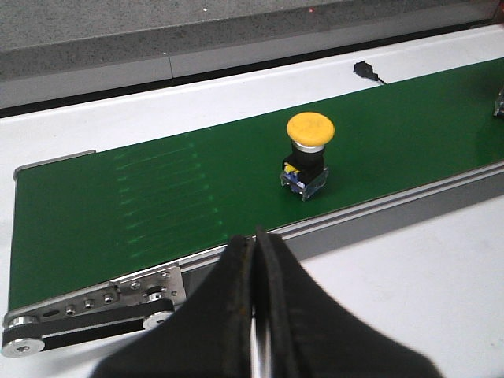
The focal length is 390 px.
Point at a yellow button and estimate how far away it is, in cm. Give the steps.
Pixel: (310, 129)
Edges: (287, 129), (334, 129)
Apparent size = 334 - 287 = 47 px
Actual size ~ 3.6 cm
Distance = focal length * actual size / apparent size = 390 * 3.6 / 47 = 29.9 cm
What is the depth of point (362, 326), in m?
0.069
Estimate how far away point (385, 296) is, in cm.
36.4
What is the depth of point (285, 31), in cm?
57.5
